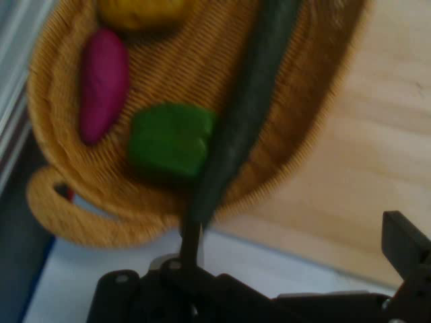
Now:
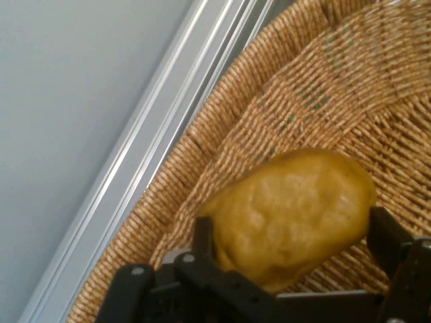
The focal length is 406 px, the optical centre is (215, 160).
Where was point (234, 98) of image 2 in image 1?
out of view
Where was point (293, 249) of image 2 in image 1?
[149, 11]
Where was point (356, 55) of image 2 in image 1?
out of view
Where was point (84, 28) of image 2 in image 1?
out of view
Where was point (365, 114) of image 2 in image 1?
out of view
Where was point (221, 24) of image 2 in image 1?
out of view
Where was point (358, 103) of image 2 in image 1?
out of view
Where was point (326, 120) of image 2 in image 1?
out of view
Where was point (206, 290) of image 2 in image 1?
on the gripper
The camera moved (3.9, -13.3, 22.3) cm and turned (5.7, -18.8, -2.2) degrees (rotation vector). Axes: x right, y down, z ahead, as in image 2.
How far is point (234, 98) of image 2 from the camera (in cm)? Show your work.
Same point in image 1: out of view, so can't triangulate
Estimated depth ≈ 20.9 cm
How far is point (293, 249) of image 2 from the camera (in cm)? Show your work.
Same point in image 1: (149, 11)
Lens distortion: small
Corrected for the turn = (149, 11) rotated by (-5.7, 18.8, 2.2) degrees = (288, 55)
Disparity in y = 55 - 249 = -194 px
Pixels from centre = 55 - 160 = -105 px
Depth = (focal length × move down - pixels from centre × move ahead) / disparity = (406 × (-13.3) - (-105) × 22.3) / (-194) = (-5399.8 - (-2341.5)) / (-194) = -3058.3 / (-194) = 15.8 cm
